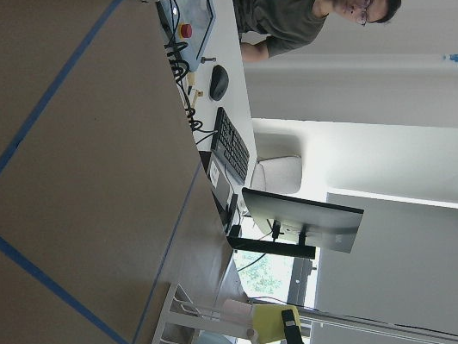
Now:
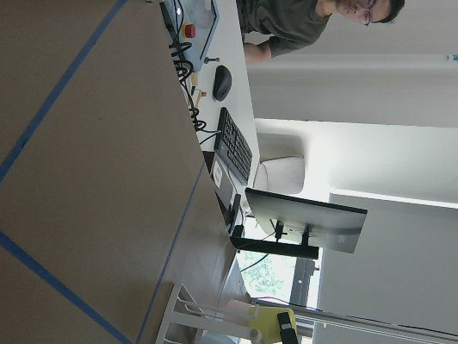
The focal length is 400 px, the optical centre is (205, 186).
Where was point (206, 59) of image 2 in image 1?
[202, 59]
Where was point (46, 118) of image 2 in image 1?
[40, 118]
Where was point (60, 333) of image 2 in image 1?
[55, 333]
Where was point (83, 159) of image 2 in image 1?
[78, 159]
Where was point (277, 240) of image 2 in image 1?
[274, 239]
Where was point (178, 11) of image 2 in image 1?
[174, 11]
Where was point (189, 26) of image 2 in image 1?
[186, 26]
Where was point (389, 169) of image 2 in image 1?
[386, 169]
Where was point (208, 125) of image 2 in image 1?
[205, 125]
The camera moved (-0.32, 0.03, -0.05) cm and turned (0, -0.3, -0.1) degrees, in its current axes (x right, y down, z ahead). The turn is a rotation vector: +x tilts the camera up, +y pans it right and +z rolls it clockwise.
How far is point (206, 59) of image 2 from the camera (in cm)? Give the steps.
In image 1: (202, 59)
Lens distortion: small
Without the rotation = (202, 59) rotated by (0, 0.3, 0.1) degrees = (204, 59)
Parallax in x = 204 - 206 = -2 px, too small to triangulate
Depth by eye ≈ 107.0 cm
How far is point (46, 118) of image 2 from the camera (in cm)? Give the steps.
In image 1: (40, 118)
Lens distortion: small
Without the rotation = (40, 118) rotated by (0, 0.3, 0.1) degrees = (43, 118)
Parallax in x = 43 - 46 = -3 px, too small to triangulate
Depth by eye ≈ 39.9 cm
